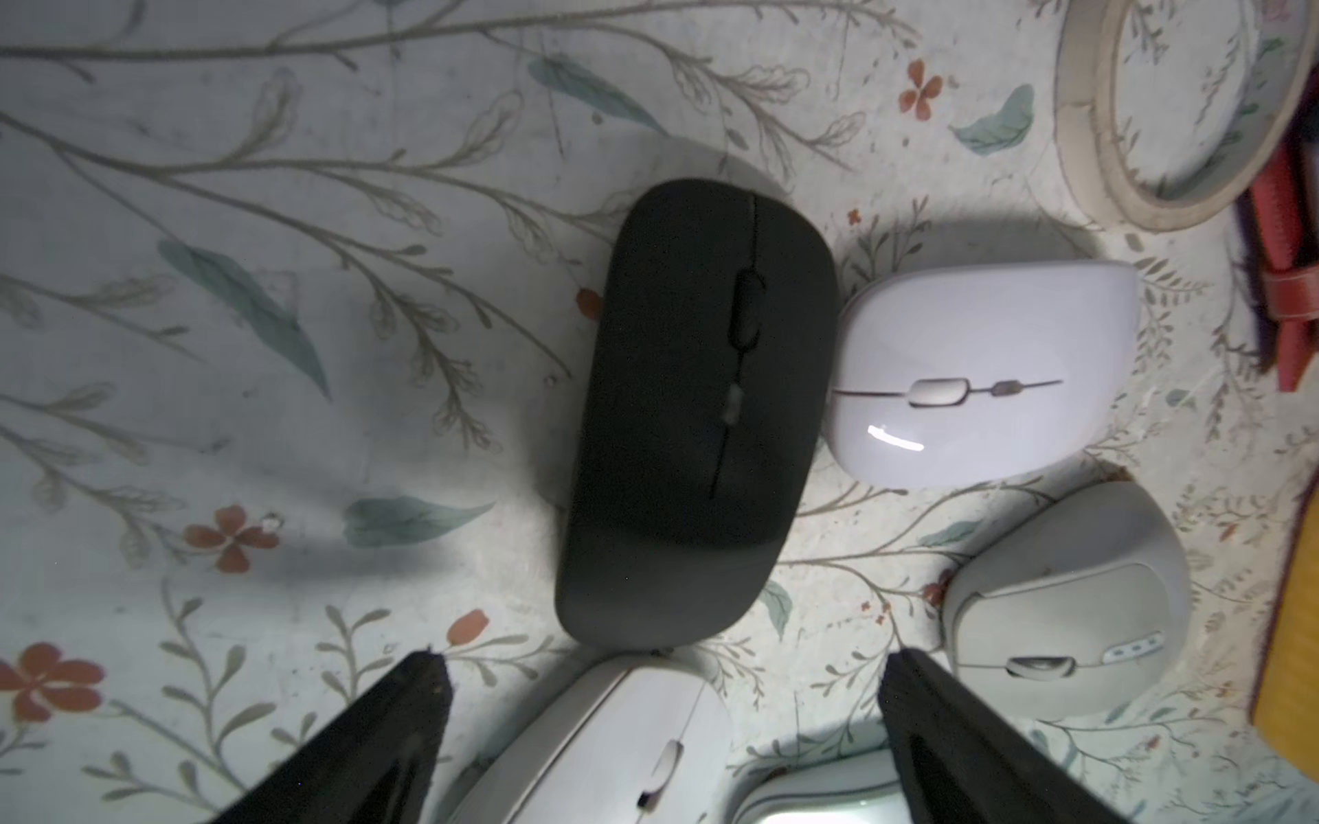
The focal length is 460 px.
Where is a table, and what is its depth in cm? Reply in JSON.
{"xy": [249, 427], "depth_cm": 9.3}
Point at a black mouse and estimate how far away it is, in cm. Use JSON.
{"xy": [703, 413], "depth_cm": 9.8}
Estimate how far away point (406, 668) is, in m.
0.088
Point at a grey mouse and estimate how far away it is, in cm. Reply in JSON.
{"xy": [1063, 599], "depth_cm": 15.0}
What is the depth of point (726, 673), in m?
0.152
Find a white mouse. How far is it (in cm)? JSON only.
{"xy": [977, 378], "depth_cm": 11.8}
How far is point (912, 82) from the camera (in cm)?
11.4
